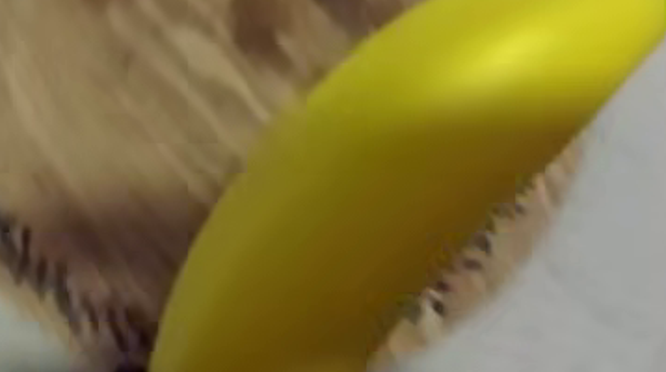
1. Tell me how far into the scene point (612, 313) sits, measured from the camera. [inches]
13 inches
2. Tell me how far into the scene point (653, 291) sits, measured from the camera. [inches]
13 inches
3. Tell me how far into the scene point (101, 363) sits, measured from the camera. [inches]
14 inches
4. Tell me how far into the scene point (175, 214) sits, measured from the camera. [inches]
13 inches
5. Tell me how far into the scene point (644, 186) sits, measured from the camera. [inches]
13 inches
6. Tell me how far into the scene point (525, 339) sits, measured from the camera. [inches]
13 inches
